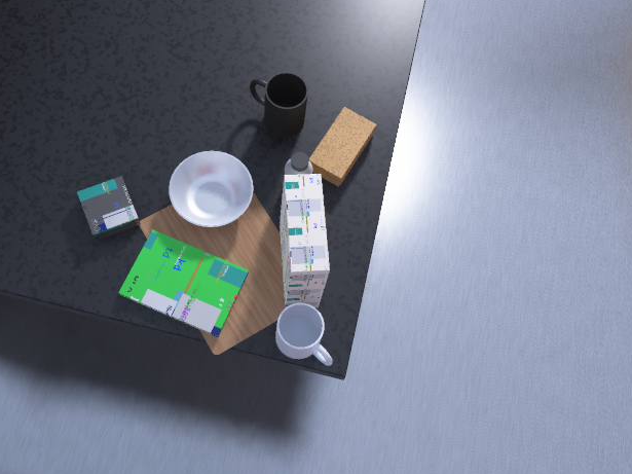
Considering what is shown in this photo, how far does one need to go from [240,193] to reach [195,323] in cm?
24.4

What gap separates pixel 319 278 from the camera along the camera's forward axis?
1091mm

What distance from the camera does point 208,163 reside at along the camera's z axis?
4.271 feet

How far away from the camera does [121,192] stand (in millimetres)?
1260

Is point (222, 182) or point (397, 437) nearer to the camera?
point (222, 182)

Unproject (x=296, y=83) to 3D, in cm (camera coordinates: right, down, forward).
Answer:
(-3.5, -27.2, 130.9)

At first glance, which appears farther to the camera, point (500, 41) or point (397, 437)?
point (500, 41)

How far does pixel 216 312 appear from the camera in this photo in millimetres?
1216

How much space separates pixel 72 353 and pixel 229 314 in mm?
802

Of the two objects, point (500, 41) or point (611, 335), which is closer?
point (611, 335)

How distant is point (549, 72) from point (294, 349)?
151.4cm

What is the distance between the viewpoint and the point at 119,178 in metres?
1.269

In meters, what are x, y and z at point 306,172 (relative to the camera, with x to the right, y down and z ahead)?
(-0.016, -0.108, 1.234)

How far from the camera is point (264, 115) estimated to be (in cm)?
134.1

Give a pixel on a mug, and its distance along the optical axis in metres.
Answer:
(283, 96), 1.356 metres

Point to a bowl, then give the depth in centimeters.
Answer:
(211, 188), 130.4 centimeters

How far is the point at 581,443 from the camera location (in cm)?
187.9

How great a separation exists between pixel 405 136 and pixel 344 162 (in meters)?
0.890

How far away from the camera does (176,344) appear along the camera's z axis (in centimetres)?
188.4

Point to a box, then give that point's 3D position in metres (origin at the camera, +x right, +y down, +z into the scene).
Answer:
[341, 146], at (0.046, -0.162, 1.320)
